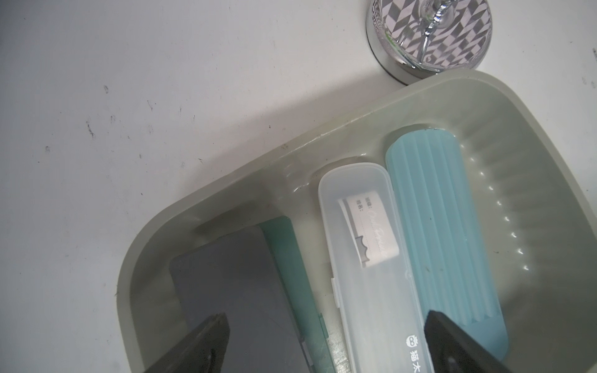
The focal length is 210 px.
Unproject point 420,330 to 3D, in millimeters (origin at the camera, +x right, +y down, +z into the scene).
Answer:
(103, 119, 188)

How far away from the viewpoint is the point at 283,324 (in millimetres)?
153

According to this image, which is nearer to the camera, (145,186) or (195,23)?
(145,186)

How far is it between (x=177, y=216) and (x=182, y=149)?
9.9cm

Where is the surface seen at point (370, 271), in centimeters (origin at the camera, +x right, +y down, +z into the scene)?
(5.9, 7.0, 19.1)

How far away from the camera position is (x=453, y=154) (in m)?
0.213

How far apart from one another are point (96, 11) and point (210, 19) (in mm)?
121

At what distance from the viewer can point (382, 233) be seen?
0.196 metres

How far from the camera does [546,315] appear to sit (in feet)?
0.669

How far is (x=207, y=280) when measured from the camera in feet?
0.502

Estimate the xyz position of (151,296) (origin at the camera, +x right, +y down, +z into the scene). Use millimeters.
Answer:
(-111, 71, 150)

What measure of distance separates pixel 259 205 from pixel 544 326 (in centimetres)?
29.8

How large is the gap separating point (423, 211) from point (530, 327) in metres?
0.156

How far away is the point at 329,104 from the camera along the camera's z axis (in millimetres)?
242

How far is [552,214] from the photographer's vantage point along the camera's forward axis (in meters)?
0.195

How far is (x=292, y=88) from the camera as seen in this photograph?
0.241 m

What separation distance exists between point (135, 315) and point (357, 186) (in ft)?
0.625

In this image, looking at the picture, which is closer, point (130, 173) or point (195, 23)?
point (130, 173)

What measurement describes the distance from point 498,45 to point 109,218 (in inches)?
19.60

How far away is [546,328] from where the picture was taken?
0.200 meters
